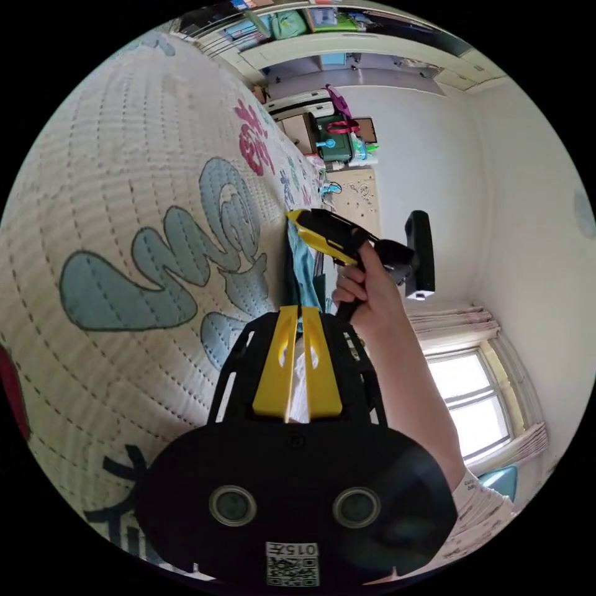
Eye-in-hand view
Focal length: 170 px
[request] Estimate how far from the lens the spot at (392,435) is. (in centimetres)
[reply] 4.5 cm
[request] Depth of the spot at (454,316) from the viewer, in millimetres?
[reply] 2710 mm
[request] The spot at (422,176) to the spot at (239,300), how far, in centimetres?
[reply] 354.2 cm
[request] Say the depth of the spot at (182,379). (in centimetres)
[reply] 10.9 cm
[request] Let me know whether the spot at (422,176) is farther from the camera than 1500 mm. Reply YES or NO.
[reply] YES
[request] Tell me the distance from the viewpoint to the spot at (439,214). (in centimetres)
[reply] 229.7 cm
